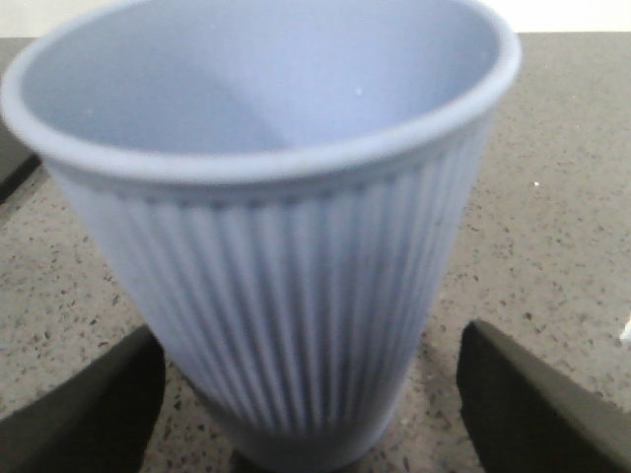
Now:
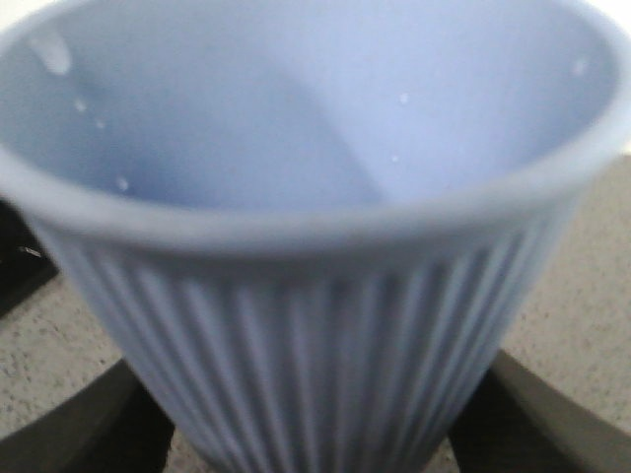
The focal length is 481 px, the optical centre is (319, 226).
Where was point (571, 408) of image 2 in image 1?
on the gripper
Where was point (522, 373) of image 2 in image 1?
on the gripper
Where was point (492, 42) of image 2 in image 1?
out of view
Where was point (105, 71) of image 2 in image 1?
out of view
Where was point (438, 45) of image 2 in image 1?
out of view
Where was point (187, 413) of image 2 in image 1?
on the gripper
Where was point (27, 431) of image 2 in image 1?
on the gripper
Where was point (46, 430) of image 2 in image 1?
on the gripper
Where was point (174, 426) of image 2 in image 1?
on the gripper
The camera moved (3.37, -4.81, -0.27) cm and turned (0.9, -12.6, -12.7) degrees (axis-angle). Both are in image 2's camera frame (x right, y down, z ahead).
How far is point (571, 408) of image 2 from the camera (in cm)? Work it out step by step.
Match in image 1: it moves with the camera, so can't triangulate
Depth ≈ 7.7 cm
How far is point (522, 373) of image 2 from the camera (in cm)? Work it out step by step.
Match in image 1: it moves with the camera, so can't triangulate
Depth ≈ 8.9 cm
